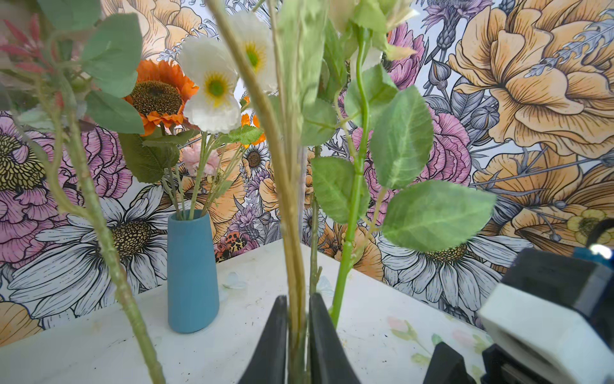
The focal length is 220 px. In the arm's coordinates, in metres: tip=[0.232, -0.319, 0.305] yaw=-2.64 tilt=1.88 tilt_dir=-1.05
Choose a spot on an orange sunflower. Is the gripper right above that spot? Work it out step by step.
Orange sunflower: pixel (163, 91)
Spot straight below the gripper: (297, 309)
Error right in the picture ≈ -0.164 m
Error up in the picture ≈ 0.180 m
Picture right, in the arm's axes = (cos(yaw), sin(yaw)) = (cos(-2.64), sin(-2.64)) = (-0.877, -0.481)
Picture up, in the arm's axes = (-sin(yaw), cos(yaw)) = (0.481, -0.877)
Move = error right · picture right + error up · picture up = -0.164 · (-0.877, -0.481) + 0.180 · (0.481, -0.877) = (0.230, -0.079) m
Target = tip + move = (0.232, -0.319) + (0.230, -0.079) = (0.462, -0.398) m
Distance to move = √(0.230² + (-0.079)²) = 0.243 m
Lined up (within 0.02 m)? 0.243 ≥ 0.02, so no
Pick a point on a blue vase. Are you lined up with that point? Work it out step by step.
Blue vase: pixel (190, 264)
Spot straight below the gripper: (297, 309)
Error right in the picture ≈ -0.188 m
Error up in the picture ≈ 0.294 m
Picture right, in the arm's axes = (cos(yaw), sin(yaw)) = (cos(-2.64), sin(-2.64)) = (-0.877, -0.481)
Picture up, in the arm's axes = (-sin(yaw), cos(yaw)) = (0.481, -0.877)
Move = error right · picture right + error up · picture up = -0.188 · (-0.877, -0.481) + 0.294 · (0.481, -0.877) = (0.306, -0.167) m
Target = tip + move = (0.232, -0.319) + (0.306, -0.167) = (0.538, -0.486) m
Distance to move = √(0.306² + (-0.167)²) = 0.349 m
Lined up (within 0.02 m)? 0.349 ≥ 0.02, so no
